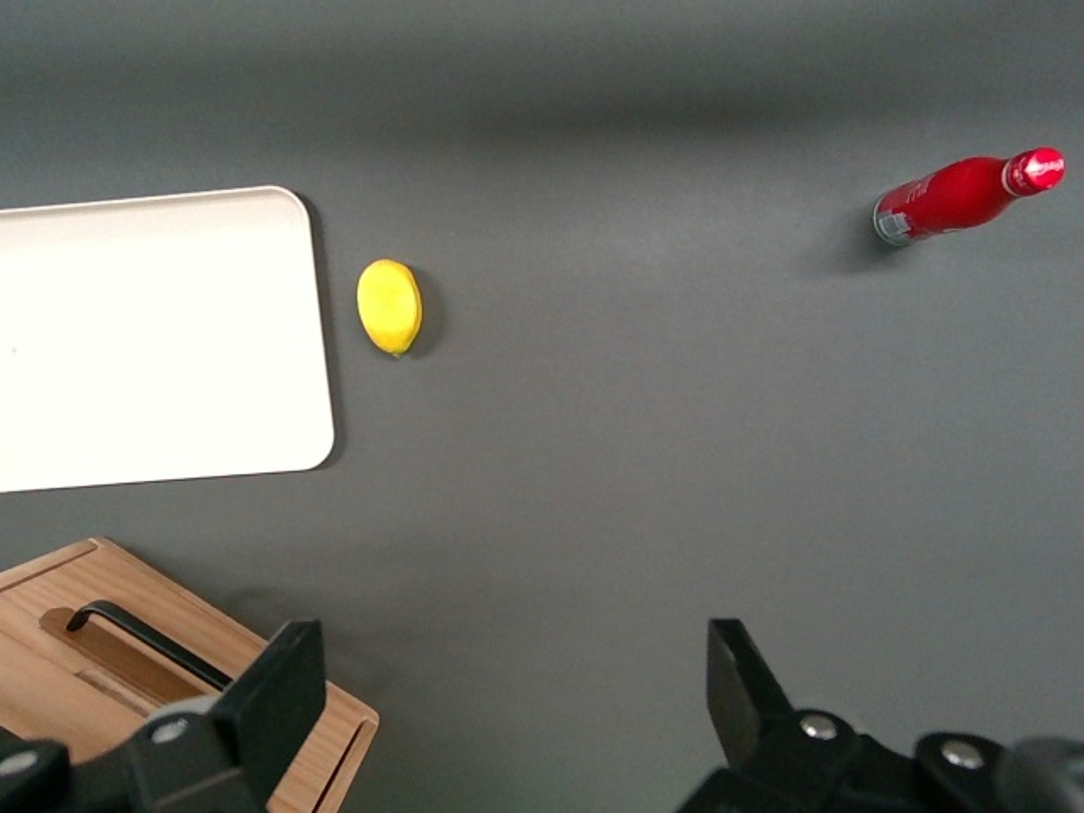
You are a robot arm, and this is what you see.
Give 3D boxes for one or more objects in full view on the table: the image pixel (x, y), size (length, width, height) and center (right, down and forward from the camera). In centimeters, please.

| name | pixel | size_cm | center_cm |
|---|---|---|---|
| red bottle | [969, 192] | [4.7, 3.8, 19.4] | [32.2, -16.4, 51.9] |
| yellow lemon | [388, 295] | [8.4, 5.7, 3.5] | [-13.9, -9.3, 61.3] |

